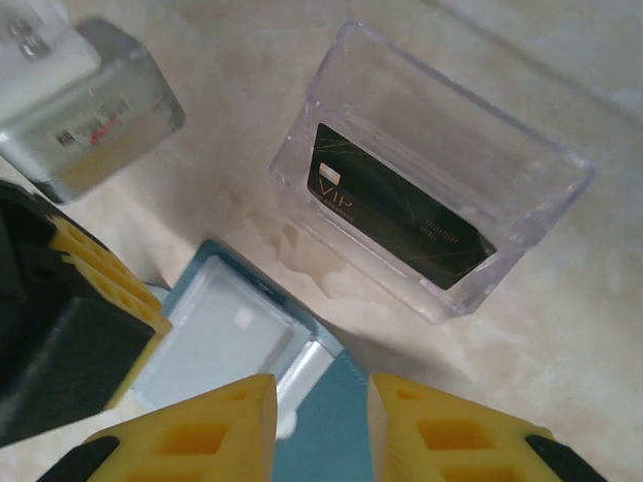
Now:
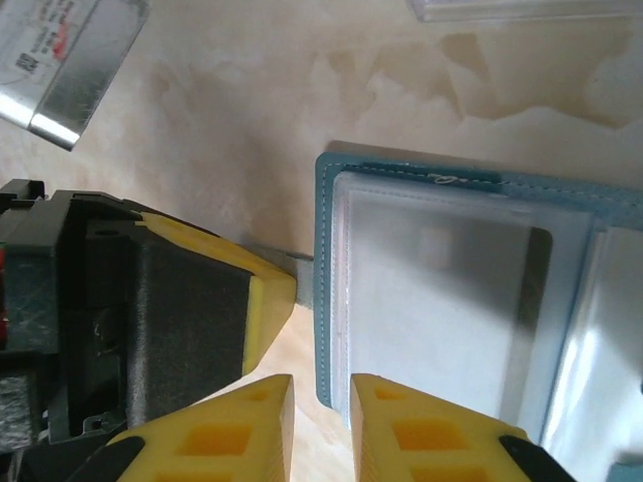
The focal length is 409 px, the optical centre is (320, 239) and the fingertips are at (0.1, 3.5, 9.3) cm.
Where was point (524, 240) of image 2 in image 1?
[281, 333]
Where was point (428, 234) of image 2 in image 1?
[243, 310]
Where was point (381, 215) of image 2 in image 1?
[225, 290]
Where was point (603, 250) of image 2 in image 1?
[308, 350]
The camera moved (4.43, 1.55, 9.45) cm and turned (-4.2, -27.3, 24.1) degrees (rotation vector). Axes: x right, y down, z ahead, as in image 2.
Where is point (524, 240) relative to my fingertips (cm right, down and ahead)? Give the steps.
Same point in image 1: (281, 333)
Lens distortion: small
With the camera's turn undone = (281, 333) rotated by (4.2, 27.3, -24.1) degrees = (518, 274)
Shift in y = 274 - 240 = 34 px
Pixels from centre = 274 - 239 = 35 px
Depth = (focal length * move down - pixels from centre * move ahead) / shift = (409 * 1.55 - 35 * 9.45) / 34 = (633.95 - 330.75) / 34 = 303.2 / 34 = 8.9 cm
Right of the camera = (x - centre x) * depth / focal length = (524 - 320) * 8.9 / 409 = 4.4 cm
Down from the camera = (y - centre y) * depth / focal length = (240 - 239) * 8.9 / 409 = 0.0 cm
From the fingertips = (right, down, depth) - fingertips = (4.4, 0.0, 8.9) - (0.1, 3.5, 9.3) = (4.3, -3.5, -0.4) cm
Between the fingers? no
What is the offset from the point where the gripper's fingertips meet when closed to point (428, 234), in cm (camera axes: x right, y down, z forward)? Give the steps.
Same point in image 1: (243, 310)
Lens distortion: small
With the camera's turn undone = (243, 310) rotated by (4.2, 27.3, -24.1) degrees = (467, 266)
Shift in x = 467 - 428 = 39 px
Pixels from centre = 467 - 320 = 147 px
Depth = (focal length * move right - pixels from centre * move ahead) / shift = (409 * 4.43 - 147 * 9.45) / 39 = (1811.87 - 1389.15) / 39 = 422.72 / 39 = 10.8 cm
Right of the camera = (x - centre x) * depth / focal length = (428 - 320) * 10.8 / 409 = 2.9 cm
Down from the camera = (y - centre y) * depth / focal length = (234 - 239) * 10.8 / 409 = -0.1 cm
From the fingertips = (right, down, depth) - fingertips = (2.9, -0.1, 10.8) - (0.1, 3.5, 9.3) = (2.8, -3.6, 1.5) cm
Between the fingers? no
